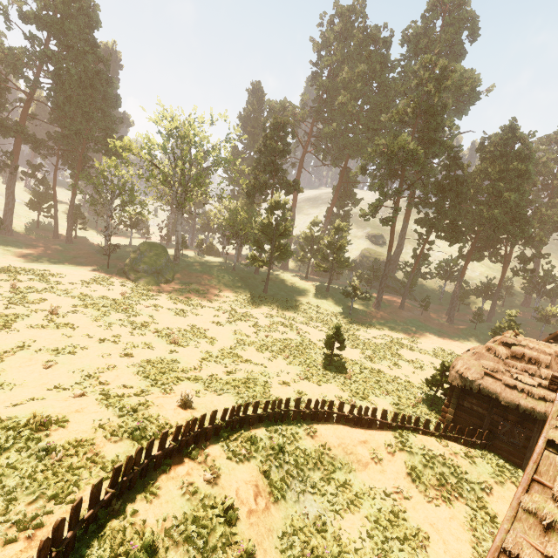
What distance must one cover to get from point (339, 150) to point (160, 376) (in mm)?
49579

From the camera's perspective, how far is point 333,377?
20406mm

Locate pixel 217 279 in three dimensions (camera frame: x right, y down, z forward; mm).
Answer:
(-9088, 64, 41250)

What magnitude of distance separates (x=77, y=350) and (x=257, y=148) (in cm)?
3532

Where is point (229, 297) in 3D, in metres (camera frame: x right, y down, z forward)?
(-6.54, 2.49, 37.03)

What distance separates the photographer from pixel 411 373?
2428 centimetres

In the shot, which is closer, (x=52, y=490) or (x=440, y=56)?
(x=52, y=490)

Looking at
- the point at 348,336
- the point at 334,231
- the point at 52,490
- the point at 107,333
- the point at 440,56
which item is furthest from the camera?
the point at 440,56

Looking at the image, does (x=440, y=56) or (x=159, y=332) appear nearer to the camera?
(x=159, y=332)

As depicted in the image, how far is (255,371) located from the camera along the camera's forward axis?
19.1 meters

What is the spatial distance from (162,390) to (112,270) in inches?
1194

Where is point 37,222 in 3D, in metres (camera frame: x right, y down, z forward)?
(-42.71, -9.93, 49.25)

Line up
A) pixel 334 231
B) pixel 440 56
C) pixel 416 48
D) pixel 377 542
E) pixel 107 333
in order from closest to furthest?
1. pixel 377 542
2. pixel 107 333
3. pixel 334 231
4. pixel 416 48
5. pixel 440 56

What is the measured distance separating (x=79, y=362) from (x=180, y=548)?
39.2ft

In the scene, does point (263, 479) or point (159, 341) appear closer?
point (263, 479)

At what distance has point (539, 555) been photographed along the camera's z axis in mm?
6559

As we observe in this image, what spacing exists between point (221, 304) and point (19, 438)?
25458 mm

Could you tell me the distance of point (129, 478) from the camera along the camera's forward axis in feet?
26.0

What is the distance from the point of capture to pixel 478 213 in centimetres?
4006

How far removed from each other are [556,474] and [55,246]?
56.4 metres

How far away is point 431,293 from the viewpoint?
205ft

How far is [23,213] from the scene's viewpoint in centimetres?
5372

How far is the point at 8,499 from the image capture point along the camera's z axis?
6.92 meters
